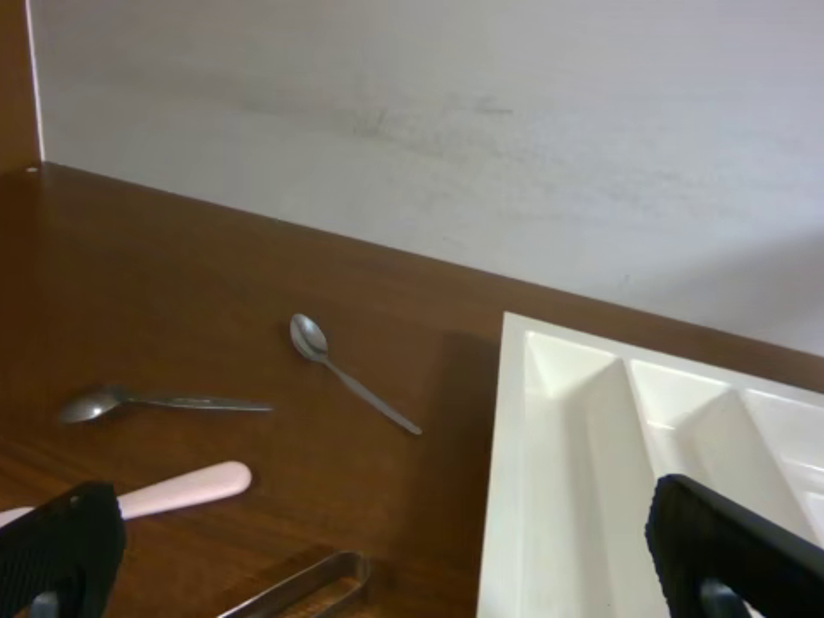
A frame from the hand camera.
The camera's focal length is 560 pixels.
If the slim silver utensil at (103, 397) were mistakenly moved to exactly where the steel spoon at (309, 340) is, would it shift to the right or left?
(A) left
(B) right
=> B
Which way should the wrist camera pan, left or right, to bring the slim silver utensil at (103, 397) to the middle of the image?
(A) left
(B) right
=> A
